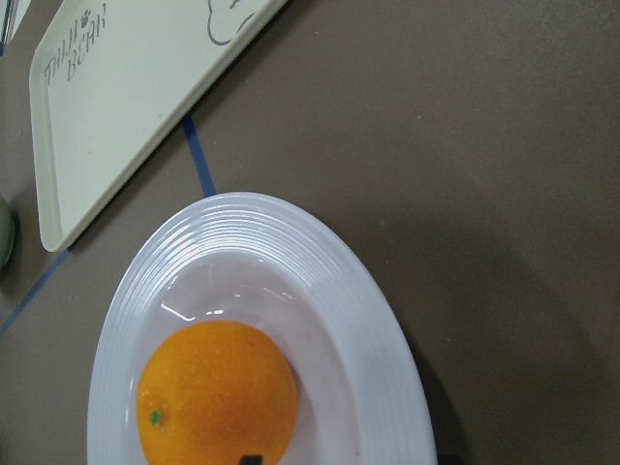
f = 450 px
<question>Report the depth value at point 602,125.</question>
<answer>0.153 m or so.</answer>
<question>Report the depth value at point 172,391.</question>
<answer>0.175 m or so.</answer>
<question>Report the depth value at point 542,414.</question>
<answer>0.152 m or so.</answer>
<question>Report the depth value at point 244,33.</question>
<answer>0.269 m or so.</answer>
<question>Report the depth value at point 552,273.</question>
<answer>0.156 m or so.</answer>
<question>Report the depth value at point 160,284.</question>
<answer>0.251 m or so.</answer>
